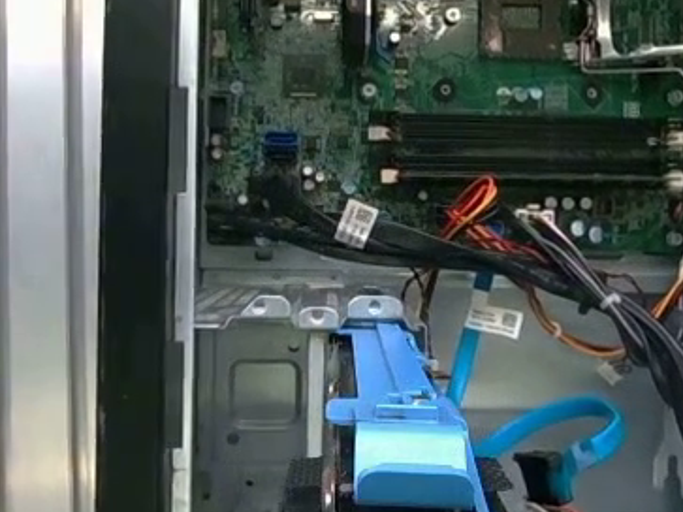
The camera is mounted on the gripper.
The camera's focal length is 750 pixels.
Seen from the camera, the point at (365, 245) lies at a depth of 30.9 centimetres.
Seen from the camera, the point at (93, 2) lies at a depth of 39.0 centimetres.
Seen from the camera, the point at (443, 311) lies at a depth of 39.4 centimetres.
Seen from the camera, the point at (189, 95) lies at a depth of 22.3 centimetres.
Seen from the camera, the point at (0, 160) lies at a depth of 39.2 centimetres.
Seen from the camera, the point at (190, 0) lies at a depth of 22.2 centimetres.
